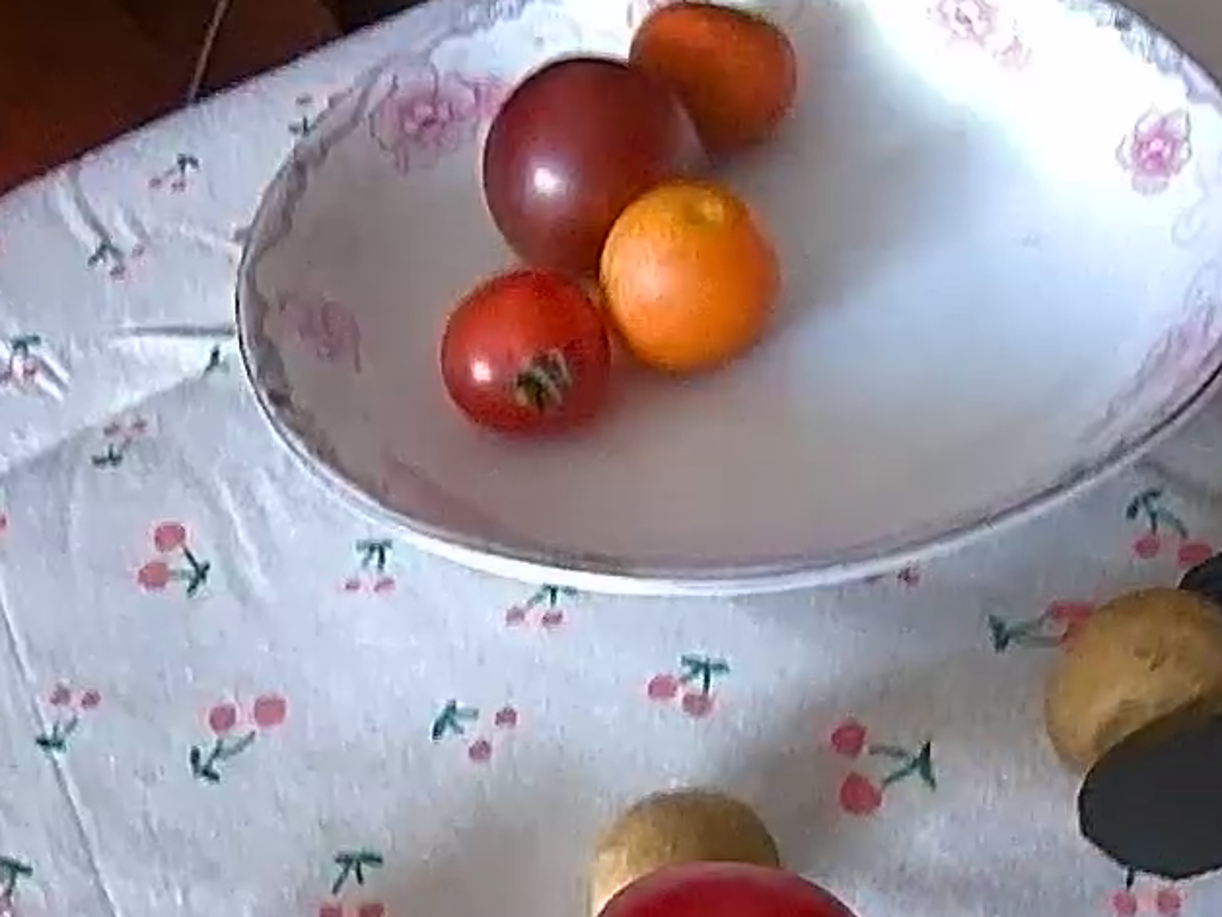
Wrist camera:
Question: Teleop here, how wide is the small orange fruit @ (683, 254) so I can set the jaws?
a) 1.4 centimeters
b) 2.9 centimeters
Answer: b

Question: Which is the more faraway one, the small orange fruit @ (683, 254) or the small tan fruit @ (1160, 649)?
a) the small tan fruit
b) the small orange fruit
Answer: b

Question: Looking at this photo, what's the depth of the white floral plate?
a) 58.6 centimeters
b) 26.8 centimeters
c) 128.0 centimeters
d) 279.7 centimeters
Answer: b

